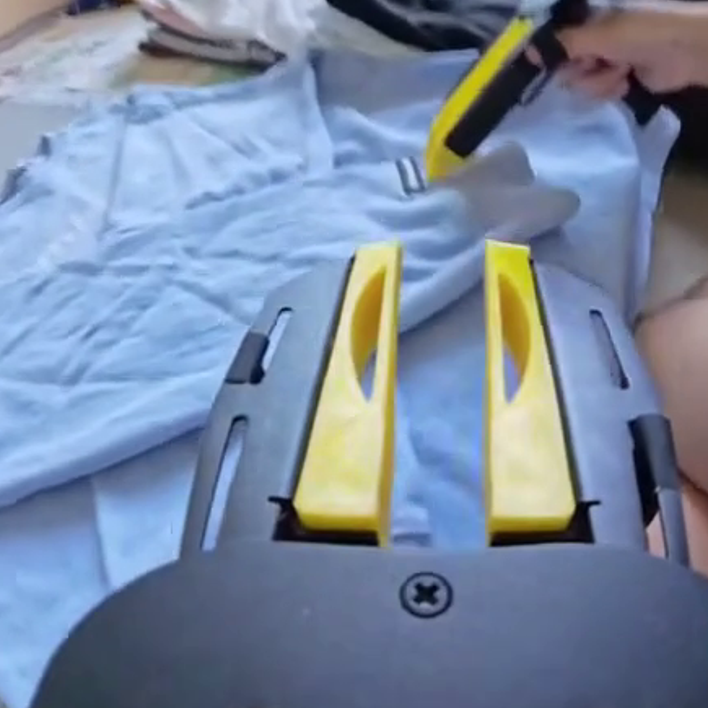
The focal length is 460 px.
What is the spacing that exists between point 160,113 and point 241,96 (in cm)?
11.6

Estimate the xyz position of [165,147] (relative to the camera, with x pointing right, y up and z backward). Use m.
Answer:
(-0.203, 0.199, -0.422)

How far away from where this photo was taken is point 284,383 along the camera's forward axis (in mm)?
87

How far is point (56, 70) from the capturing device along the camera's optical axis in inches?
32.46

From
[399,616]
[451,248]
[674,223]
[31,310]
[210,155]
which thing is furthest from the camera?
[674,223]

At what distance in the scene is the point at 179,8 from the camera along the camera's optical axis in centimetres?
56.7

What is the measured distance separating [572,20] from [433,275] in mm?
170

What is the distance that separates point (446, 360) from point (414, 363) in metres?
0.016

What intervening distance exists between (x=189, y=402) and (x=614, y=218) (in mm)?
277

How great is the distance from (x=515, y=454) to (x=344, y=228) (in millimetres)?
229

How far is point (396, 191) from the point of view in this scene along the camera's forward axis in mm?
283

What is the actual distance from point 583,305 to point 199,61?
742 mm

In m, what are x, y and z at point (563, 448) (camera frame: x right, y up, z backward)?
(0.033, -0.017, -0.070)

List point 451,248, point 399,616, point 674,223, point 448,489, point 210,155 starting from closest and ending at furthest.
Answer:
point 399,616 < point 448,489 < point 451,248 < point 210,155 < point 674,223

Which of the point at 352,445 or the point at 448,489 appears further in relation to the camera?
the point at 448,489

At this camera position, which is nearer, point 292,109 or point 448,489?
point 448,489

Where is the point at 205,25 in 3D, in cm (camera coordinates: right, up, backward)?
(-24.5, 46.4, -54.8)

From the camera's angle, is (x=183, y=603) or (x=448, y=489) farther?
(x=448, y=489)

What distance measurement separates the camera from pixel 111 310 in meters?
0.287

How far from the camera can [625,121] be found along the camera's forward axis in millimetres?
307

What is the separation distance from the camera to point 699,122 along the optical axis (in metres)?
0.840

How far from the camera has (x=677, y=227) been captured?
2.924 feet

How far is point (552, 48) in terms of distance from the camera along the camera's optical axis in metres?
0.197
